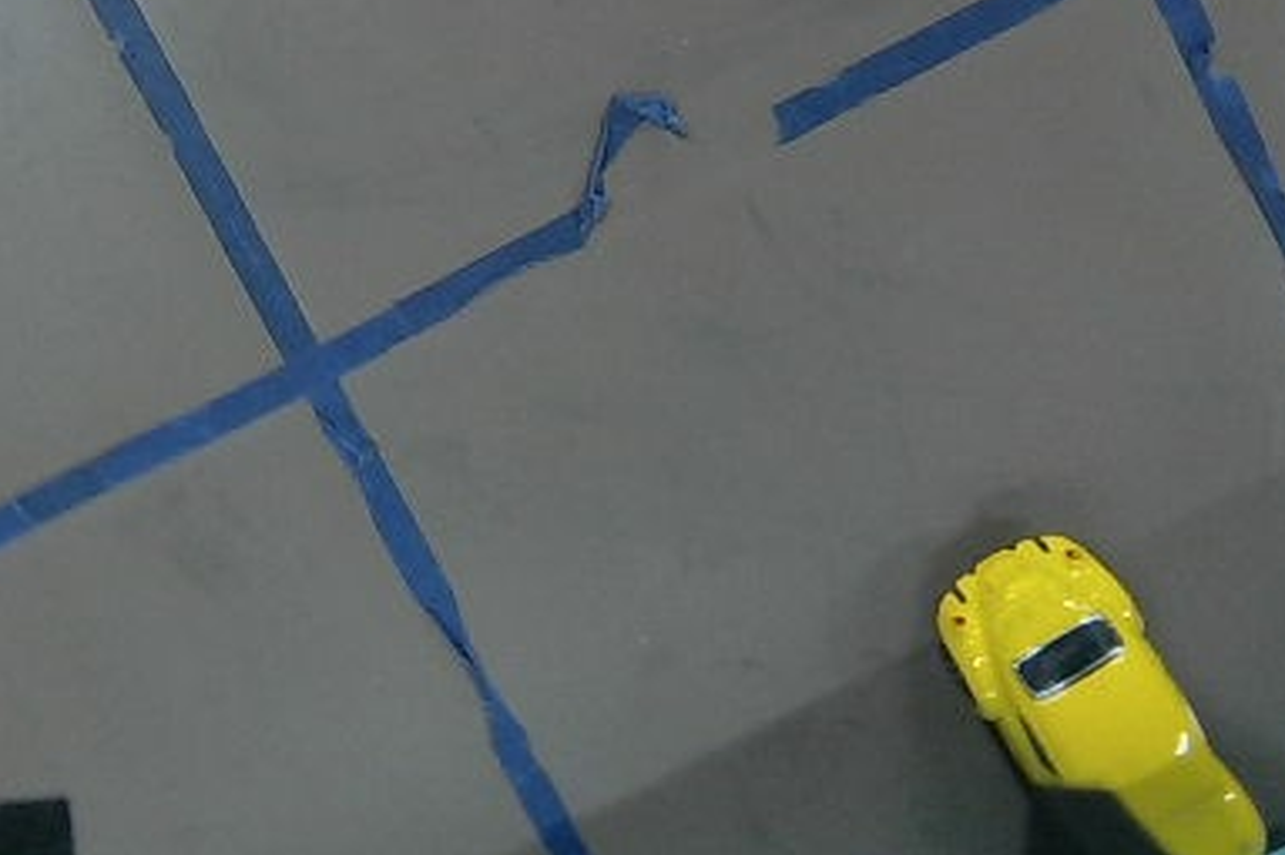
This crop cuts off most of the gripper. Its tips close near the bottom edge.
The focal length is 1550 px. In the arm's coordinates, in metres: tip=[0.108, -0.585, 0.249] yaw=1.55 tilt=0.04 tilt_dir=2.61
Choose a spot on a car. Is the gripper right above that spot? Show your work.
Car: pixel (1041, 628)
Going straight down, the gripper lands at: (457, 437)
Error right in the picture: about 0.144 m
Error up in the picture: about -0.047 m
Picture right, in the arm's axes = (cos(yaw), sin(yaw)) = (cos(1.55), sin(1.55)) = (0.021, 1.000)
Picture up, in the arm's axes = (-sin(yaw), cos(yaw)) = (-1.000, 0.021)
Move = error right * picture right + error up * picture up = 0.144 * (0.021, 1.000) + (-0.047) * (-1.000, 0.021) = (0.050, 0.143) m
New position = tip + move = (0.108, -0.585) + (0.050, 0.143) = (0.158, -0.442) m
Length of the move = sqrt(0.050^2 + 0.143^2) = 0.151 m
Lined up (within 0.02 m)? 0.151 >= 0.02, so no
